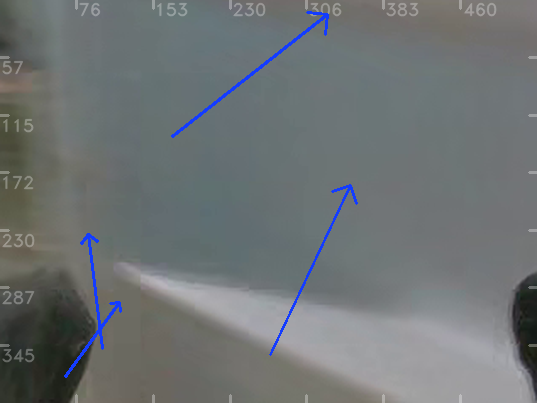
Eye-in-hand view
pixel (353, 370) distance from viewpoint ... 41 centimeters
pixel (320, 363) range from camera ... 43 centimeters
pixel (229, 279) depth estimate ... 47 centimeters
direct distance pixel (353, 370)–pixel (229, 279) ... 11 centimeters
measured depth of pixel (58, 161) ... 46 centimeters
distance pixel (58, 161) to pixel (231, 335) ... 17 centimeters
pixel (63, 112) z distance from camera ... 45 centimeters
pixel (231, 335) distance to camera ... 46 centimeters
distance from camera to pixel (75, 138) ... 46 centimeters
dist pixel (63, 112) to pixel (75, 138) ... 2 centimeters
